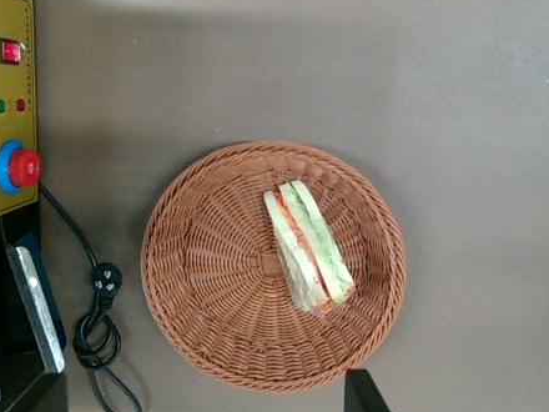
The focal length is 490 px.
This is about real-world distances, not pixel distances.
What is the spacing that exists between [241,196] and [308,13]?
220mm

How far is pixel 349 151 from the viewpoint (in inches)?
22.04

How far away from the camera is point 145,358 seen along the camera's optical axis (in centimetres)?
63.5

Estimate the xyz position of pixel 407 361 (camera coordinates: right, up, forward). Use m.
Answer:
(0.167, -0.194, 0.610)

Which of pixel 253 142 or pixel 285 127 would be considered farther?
pixel 285 127

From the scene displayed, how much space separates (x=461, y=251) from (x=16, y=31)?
555 mm

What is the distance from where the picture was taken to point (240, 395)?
636 millimetres

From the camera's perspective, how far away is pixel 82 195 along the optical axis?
0.59 meters

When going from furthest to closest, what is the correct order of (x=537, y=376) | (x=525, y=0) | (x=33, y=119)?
1. (x=537, y=376)
2. (x=33, y=119)
3. (x=525, y=0)

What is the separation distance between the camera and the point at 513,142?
1.786ft

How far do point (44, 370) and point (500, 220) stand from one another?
573 mm

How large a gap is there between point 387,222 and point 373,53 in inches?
7.47

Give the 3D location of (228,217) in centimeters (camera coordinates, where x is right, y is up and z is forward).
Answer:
(-5.4, -1.4, 57.3)

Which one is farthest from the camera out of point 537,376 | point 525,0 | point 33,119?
point 537,376

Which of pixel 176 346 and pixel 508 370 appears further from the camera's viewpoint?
pixel 508 370

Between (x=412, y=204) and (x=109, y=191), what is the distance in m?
0.36

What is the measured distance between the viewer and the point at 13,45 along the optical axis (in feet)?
1.65

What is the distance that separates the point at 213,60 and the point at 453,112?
0.28 meters

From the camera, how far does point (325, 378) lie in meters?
0.56

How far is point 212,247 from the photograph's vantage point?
58.3 cm

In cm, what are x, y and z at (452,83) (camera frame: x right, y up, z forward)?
(19.9, 13.8, 53.6)

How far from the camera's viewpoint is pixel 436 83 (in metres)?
0.54
